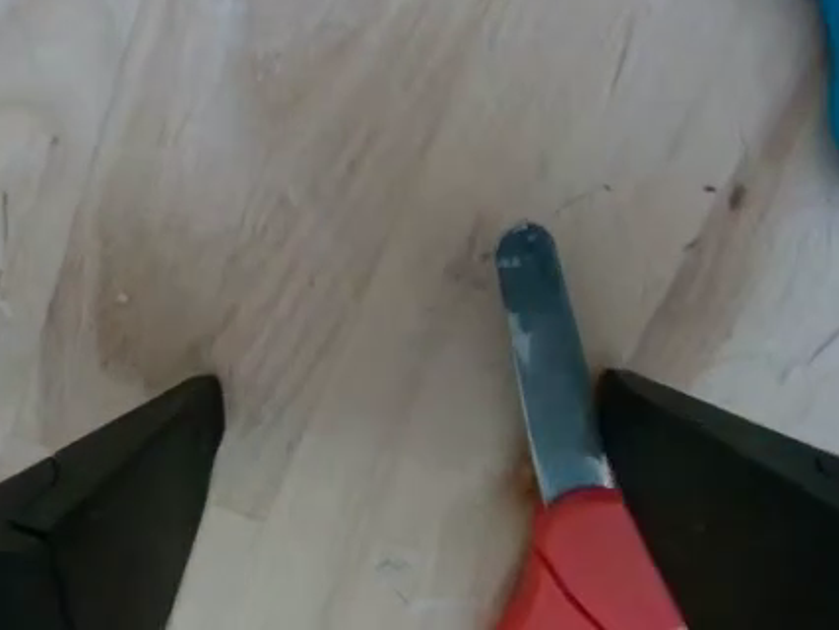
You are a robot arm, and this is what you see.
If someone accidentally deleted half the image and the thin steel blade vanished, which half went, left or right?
right
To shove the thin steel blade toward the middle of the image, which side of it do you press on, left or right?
right
